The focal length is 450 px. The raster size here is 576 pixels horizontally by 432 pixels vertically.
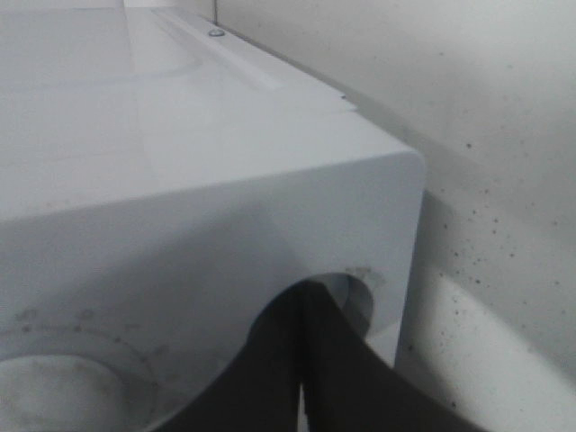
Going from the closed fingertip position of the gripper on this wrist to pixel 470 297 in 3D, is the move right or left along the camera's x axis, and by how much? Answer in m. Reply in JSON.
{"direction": "right", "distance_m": 0.049}

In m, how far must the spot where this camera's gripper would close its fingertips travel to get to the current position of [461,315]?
0.049

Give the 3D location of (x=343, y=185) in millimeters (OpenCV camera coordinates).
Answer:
(12, -3, 98)

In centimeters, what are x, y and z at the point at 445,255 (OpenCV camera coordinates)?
(4.5, 1.6, 12.8)

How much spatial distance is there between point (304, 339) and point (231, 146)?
45 mm

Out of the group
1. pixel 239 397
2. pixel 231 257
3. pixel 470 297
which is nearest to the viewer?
pixel 239 397

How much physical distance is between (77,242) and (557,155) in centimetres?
9.4

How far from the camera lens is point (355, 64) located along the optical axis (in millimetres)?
164

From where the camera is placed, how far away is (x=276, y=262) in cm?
9.7

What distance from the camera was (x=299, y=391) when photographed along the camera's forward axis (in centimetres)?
8.3

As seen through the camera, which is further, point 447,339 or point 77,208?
point 447,339

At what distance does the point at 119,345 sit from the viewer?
0.288 ft

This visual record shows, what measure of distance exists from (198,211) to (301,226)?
0.076ft

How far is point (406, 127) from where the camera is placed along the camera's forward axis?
0.139 m

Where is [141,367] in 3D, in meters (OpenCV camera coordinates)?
(-0.029, 0.034, 0.092)

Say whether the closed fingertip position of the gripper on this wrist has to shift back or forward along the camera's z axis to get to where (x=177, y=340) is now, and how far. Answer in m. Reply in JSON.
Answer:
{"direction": "back", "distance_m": 0.027}

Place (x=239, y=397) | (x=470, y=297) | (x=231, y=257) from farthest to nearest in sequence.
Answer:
(x=470, y=297)
(x=231, y=257)
(x=239, y=397)

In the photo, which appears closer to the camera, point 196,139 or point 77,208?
point 77,208

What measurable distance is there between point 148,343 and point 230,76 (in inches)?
3.80

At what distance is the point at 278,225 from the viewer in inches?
3.70

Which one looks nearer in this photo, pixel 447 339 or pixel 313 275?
pixel 313 275

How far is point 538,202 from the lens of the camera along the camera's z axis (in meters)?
0.098

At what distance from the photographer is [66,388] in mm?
82

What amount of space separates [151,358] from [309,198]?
46 millimetres

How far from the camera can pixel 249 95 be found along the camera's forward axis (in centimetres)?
13.6

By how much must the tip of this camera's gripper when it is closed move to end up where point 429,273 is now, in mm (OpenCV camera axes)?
(43, -9, 16)

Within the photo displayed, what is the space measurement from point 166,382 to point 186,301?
0.019 m
